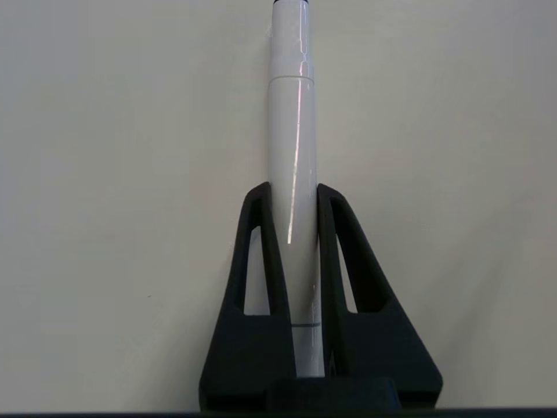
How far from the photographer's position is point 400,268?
0.139 meters

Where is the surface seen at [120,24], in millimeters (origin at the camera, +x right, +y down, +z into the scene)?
(-68, -80, 160)

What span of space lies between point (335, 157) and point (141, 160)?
0.251ft

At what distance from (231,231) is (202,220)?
12 millimetres

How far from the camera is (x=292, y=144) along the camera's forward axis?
0.411ft

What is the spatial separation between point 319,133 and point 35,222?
0.383 ft

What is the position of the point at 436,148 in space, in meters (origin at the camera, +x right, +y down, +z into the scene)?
(0.062, -0.024, 0.148)

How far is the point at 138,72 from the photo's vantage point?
15.5 cm

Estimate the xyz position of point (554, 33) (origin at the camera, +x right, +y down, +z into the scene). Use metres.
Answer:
(0.115, -0.073, 0.158)

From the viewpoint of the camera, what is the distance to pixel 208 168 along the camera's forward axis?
147 millimetres

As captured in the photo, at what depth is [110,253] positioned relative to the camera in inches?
5.52

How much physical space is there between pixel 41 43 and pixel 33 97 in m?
0.025

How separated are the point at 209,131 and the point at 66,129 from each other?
0.193 ft

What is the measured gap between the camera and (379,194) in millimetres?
144

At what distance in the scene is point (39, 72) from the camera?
156 mm

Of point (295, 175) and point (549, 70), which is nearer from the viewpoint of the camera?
point (295, 175)

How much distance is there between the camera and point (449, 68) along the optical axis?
155mm

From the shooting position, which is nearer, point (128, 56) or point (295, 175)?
point (295, 175)

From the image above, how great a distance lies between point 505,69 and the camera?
0.155 m

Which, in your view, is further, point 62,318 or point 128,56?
point 128,56

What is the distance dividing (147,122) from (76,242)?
55 millimetres
